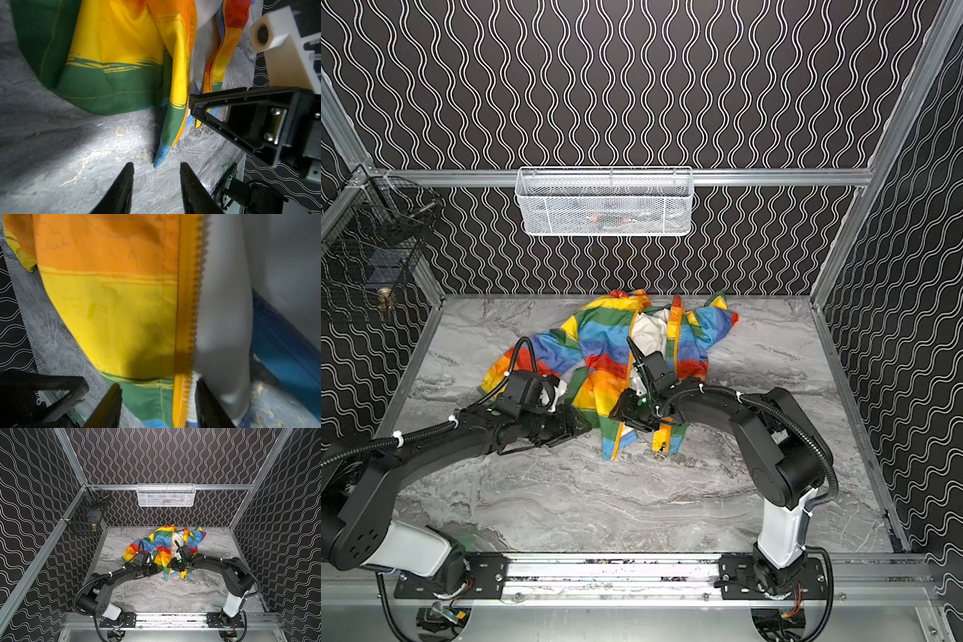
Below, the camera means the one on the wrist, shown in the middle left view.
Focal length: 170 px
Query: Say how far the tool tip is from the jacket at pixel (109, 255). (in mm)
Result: 74 millimeters.
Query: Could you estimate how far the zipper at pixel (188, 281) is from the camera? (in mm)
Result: 76 millimeters.
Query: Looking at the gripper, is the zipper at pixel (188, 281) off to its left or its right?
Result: Right.
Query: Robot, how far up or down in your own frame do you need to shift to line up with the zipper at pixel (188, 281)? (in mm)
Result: Up by 59 millimeters.
